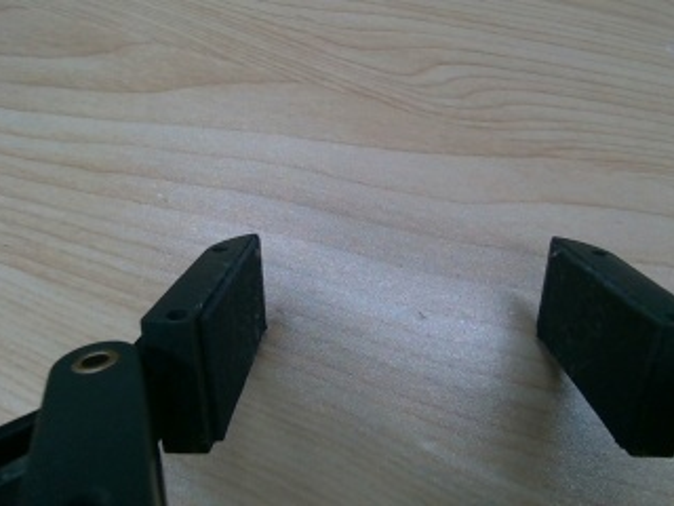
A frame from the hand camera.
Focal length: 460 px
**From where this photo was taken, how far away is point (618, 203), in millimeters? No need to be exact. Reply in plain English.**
Depth: 118 millimetres.

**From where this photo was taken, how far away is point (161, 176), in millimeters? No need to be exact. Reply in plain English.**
Depth: 130 millimetres.

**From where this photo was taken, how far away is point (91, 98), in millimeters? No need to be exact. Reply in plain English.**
Depth: 145 millimetres.

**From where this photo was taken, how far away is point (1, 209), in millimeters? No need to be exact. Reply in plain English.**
Depth: 127 millimetres.

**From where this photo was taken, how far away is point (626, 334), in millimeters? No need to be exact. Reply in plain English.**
Depth: 66 millimetres.

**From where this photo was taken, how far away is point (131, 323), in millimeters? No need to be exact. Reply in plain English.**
Depth: 110 millimetres.

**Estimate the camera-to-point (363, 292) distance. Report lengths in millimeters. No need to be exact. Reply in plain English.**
Its depth is about 110 millimetres.

